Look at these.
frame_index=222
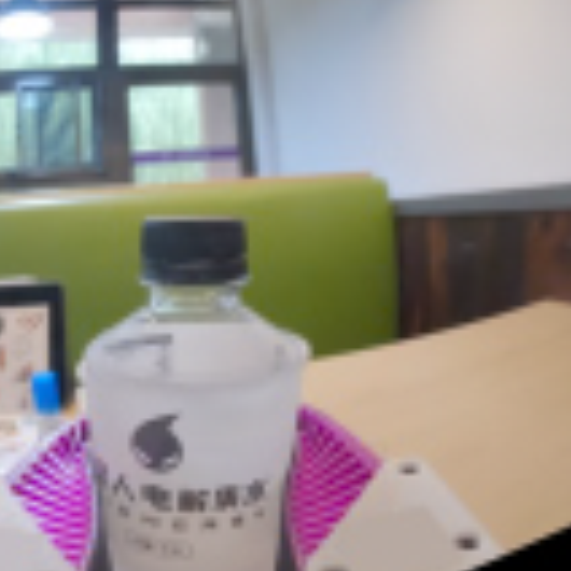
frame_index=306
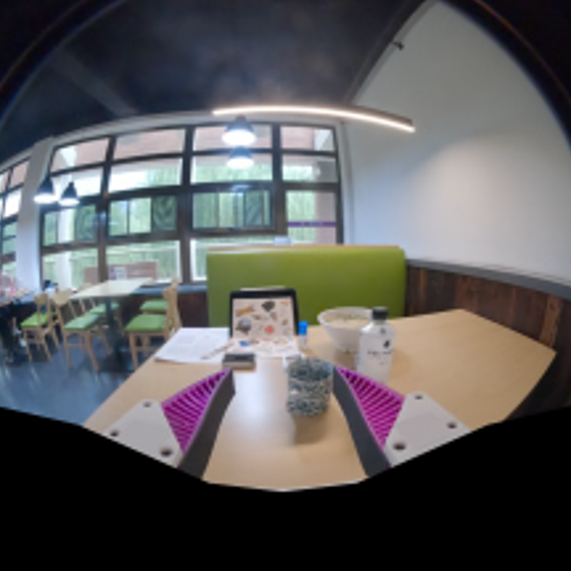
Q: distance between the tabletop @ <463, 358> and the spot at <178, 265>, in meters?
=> 3.25 m.
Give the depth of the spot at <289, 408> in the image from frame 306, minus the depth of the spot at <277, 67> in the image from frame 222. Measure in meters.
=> -2.33 m.
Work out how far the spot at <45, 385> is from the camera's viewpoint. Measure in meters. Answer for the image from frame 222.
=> 0.40 m.
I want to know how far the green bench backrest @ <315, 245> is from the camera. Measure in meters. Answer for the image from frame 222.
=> 1.27 m.
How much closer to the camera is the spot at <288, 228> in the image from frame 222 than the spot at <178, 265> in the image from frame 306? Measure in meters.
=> 1.75 m.
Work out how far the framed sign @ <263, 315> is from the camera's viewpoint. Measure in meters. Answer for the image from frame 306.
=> 0.83 m.
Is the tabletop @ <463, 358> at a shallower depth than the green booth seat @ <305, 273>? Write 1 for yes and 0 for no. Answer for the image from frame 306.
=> 1
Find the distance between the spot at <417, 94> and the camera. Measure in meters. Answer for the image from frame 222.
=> 1.53 m.
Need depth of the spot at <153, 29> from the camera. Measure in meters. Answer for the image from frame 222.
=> 2.81 m.
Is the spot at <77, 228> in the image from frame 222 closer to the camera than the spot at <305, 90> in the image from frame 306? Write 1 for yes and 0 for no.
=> 1
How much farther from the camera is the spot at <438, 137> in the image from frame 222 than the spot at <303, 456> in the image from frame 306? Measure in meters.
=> 1.19 m.
